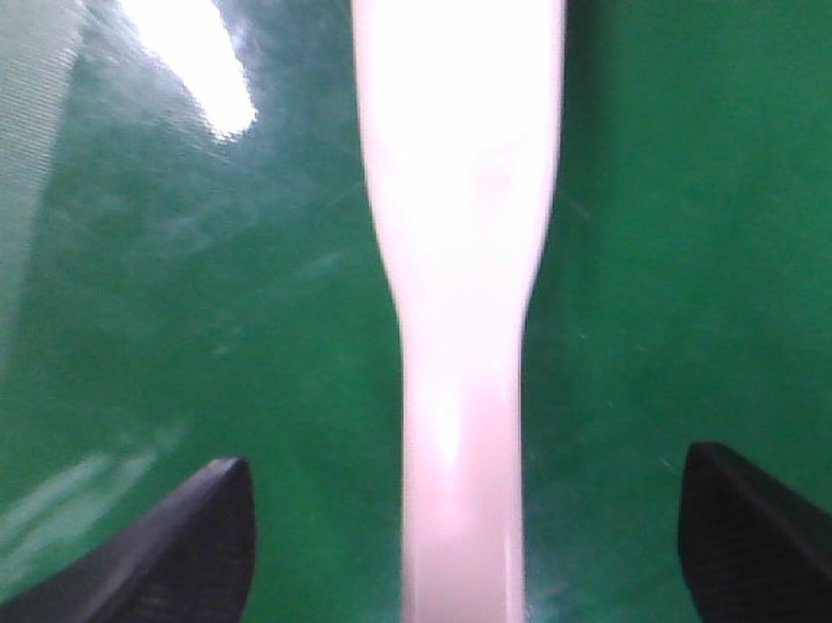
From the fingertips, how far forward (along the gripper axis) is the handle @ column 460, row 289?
3 centimeters
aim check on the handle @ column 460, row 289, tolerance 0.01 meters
No
